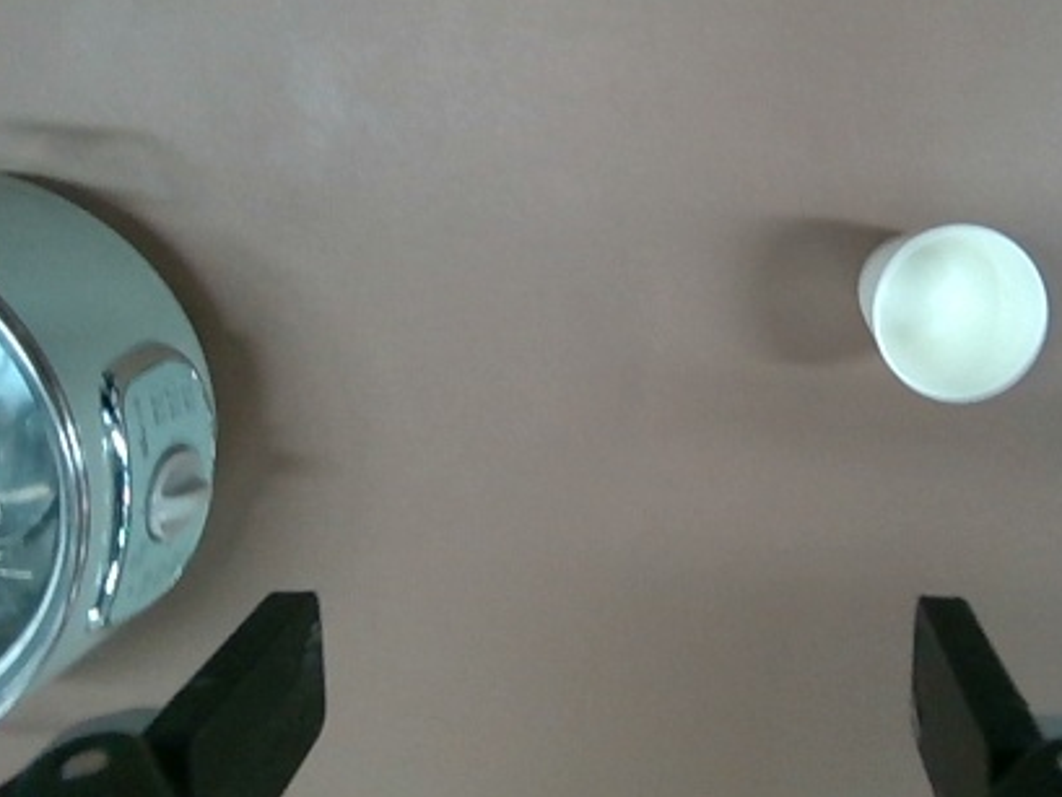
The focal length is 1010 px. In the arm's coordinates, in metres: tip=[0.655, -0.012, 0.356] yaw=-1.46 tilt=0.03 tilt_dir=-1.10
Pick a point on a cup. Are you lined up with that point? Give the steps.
Cup: at (951, 297)
Going straight down, the gripper lands at: (639, 338)
Error right in the image: about 0.145 m
Error up in the image: about 0.025 m
Image right, in the arm's axes = (cos(yaw), sin(yaw)) = (cos(-1.46), sin(-1.46)) = (0.111, -0.994)
Image up, in the arm's axes = (-sin(yaw), cos(yaw)) = (0.994, 0.111)
Move = error right * image right + error up * image up = 0.145 * (0.111, -0.994) + 0.025 * (0.994, 0.111) = (0.041, -0.141) m
Goal = tip + move = (0.655, -0.012) + (0.041, -0.141) = (0.696, -0.153) m
Distance to move = sqrt(0.041^2 + (-0.141)^2) = 0.147 m
Lined up (within 0.02 m)? 0.147 >= 0.02, so no
